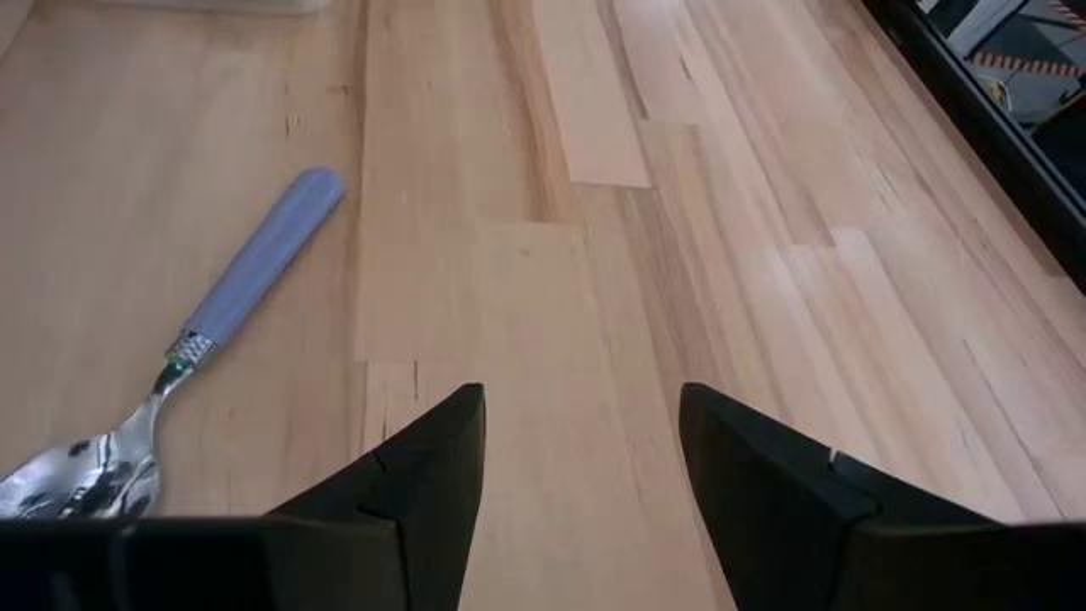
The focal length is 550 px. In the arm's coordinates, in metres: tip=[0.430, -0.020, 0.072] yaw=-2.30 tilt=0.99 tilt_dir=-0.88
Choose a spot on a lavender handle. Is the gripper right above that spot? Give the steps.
Lavender handle: pixel (311, 197)
Going straight down, the gripper lands at: (516, 508)
Offset right in the picture ~ -0.086 m
Offset up in the picture ~ 0.108 m
Picture right, in the arm's axes = (cos(yaw), sin(yaw)) = (cos(-2.30), sin(-2.30)) = (-0.666, -0.746)
Picture up, in the arm's axes = (-sin(yaw), cos(yaw)) = (0.746, -0.666)
Move = offset right * picture right + offset up * picture up = -0.086 * (-0.666, -0.746) + 0.108 * (0.746, -0.666) = (0.138, -0.008) m
Target = tip + move = (0.430, -0.020) + (0.138, -0.008) = (0.568, -0.028) m
Length of the move = sqrt(0.138**2 + (-0.008)**2) = 0.138 m
Lined up (within 0.02 m)? 0.138 >= 0.02, so no
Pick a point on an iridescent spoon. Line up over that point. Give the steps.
Iridescent spoon: pixel (89, 477)
Going straight down, the gripper lands at: (516, 508)
Offset right in the picture ~ -0.116 m
Offset up in the picture ~ -0.002 m
Picture right, in the arm's axes = (cos(yaw), sin(yaw)) = (cos(-2.30), sin(-2.30)) = (-0.666, -0.746)
Picture up, in the arm's axes = (-sin(yaw), cos(yaw)) = (0.746, -0.666)
Move = offset right * picture right + offset up * picture up = -0.116 * (-0.666, -0.746) + (-0.002) * (0.746, -0.666) = (0.076, 0.088) m
Target = tip + move = (0.430, -0.020) + (0.076, 0.088) = (0.506, 0.068) m
Length of the move = sqrt(0.076**2 + 0.088**2) = 0.116 m
Lined up already (within 0.02 m)? 0.116 >= 0.02, so no
